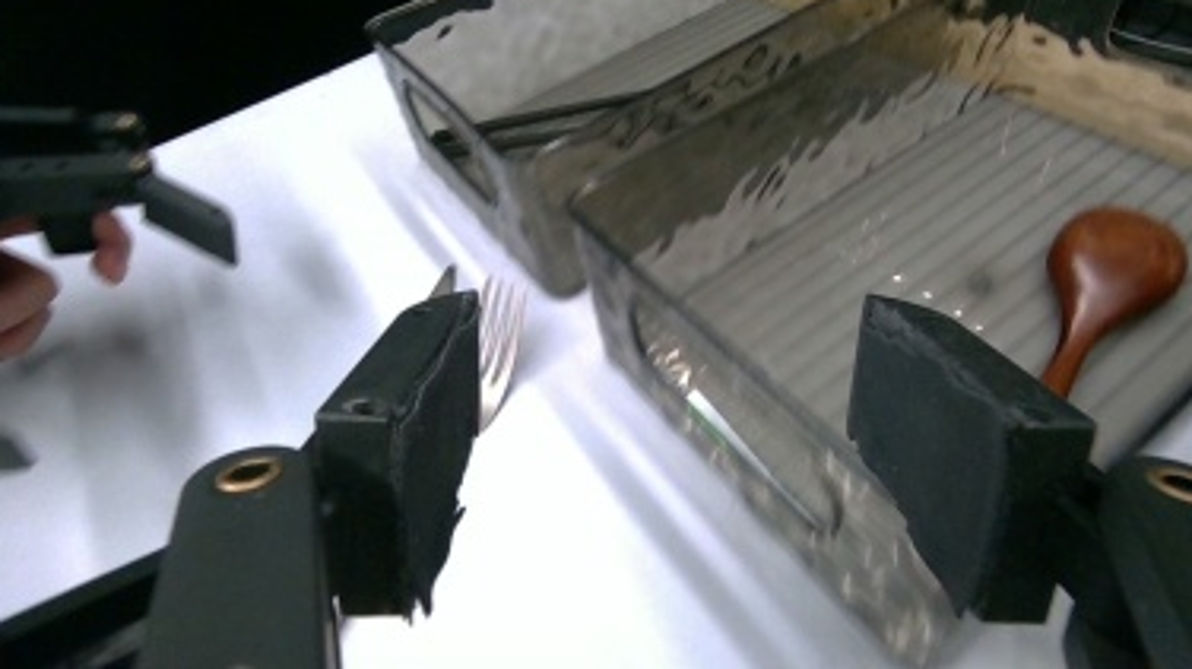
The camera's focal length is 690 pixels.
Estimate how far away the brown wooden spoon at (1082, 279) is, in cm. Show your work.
Actual size ≈ 3.5 cm
Edge pixels: (1051, 247), (1124, 322)
Apparent size = √((1124 − 1051)² + (322 − 247)²) = 105 px
Distance from the camera = focal length × actual size / apparent size = 690 × 3.5 / 105 = 23.0 cm
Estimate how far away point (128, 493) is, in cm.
26.5
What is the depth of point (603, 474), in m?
0.24
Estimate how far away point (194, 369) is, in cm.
30.4
